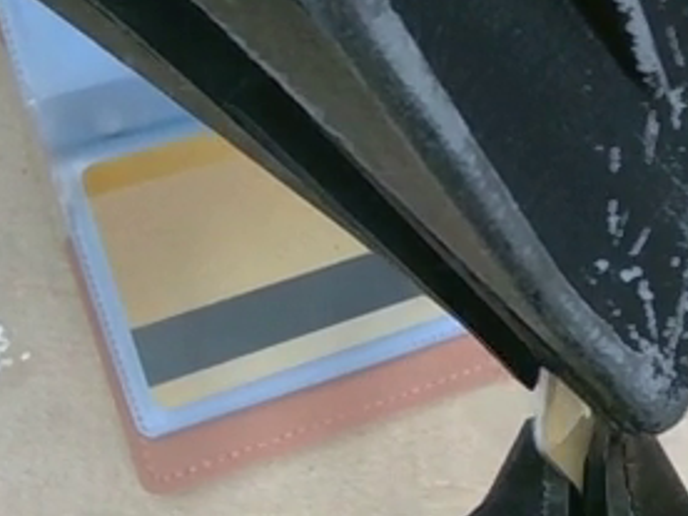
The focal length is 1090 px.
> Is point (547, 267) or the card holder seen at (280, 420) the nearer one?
point (547, 267)
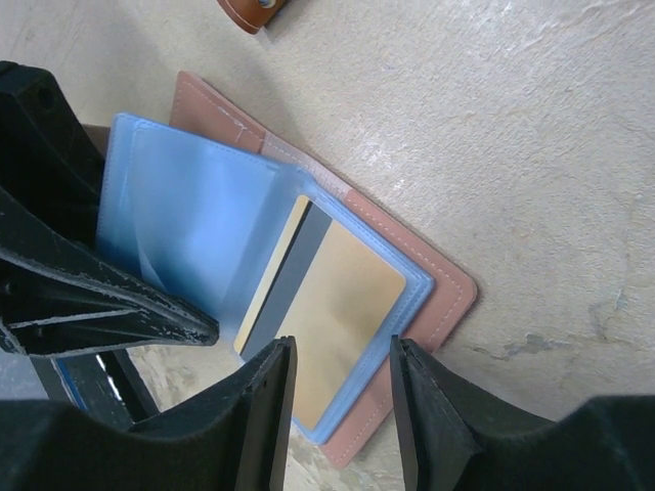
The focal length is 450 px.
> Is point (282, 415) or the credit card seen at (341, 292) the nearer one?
point (282, 415)
